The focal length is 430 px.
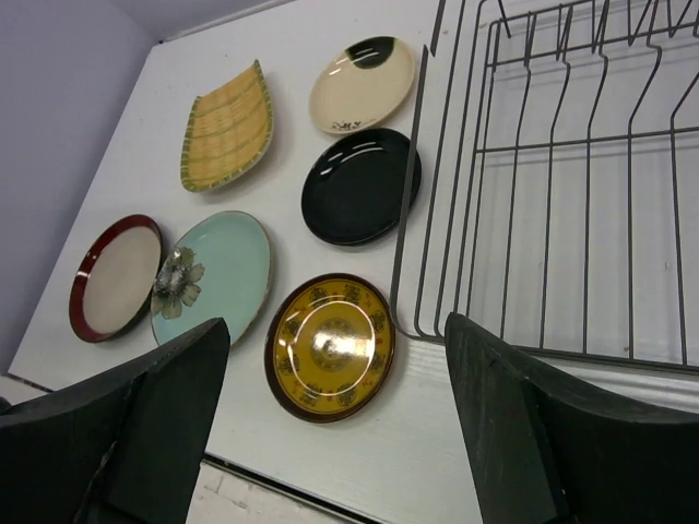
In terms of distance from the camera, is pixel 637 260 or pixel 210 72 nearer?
pixel 637 260

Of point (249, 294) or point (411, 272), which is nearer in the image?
point (411, 272)

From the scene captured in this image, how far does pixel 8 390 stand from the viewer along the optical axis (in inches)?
27.56

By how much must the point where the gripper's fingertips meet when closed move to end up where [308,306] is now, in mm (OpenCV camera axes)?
(-42, 26, 325)

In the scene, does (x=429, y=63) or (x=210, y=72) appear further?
(x=210, y=72)

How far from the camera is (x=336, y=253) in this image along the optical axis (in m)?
0.487

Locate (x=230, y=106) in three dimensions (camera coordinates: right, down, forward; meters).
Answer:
(-0.187, -0.246, 0.665)

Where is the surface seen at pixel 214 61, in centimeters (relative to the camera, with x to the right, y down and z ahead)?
(-24.7, -36.7, 77.2)

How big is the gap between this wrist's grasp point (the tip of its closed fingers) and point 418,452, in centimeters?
27.0

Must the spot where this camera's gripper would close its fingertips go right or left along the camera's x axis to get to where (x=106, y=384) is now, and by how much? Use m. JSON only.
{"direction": "left", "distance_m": 0.044}

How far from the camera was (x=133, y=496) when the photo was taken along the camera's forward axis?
0.274ft

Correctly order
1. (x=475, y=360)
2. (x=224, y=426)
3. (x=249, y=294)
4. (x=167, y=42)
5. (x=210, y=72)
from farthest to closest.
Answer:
(x=167, y=42) > (x=210, y=72) > (x=249, y=294) > (x=224, y=426) > (x=475, y=360)

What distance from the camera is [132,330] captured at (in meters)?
0.608

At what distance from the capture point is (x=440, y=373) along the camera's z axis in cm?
38.6

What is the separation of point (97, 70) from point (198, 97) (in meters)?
0.325

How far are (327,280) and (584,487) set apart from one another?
1.346 feet

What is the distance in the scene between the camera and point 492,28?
19.68 inches

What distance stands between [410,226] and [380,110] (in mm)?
171

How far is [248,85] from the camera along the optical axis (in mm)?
651

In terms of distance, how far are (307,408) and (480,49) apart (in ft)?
1.452

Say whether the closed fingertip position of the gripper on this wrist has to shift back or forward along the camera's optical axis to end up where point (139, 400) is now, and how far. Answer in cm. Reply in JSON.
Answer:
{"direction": "back", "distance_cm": 6.3}

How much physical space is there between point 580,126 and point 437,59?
0.658 feet

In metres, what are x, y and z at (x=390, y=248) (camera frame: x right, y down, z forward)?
(0.041, -0.018, 0.457)

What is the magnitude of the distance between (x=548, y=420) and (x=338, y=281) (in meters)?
0.393

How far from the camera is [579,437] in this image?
2.40 inches

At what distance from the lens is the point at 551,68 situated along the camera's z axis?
0.444 m

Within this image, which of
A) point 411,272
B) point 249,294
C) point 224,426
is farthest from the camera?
point 249,294
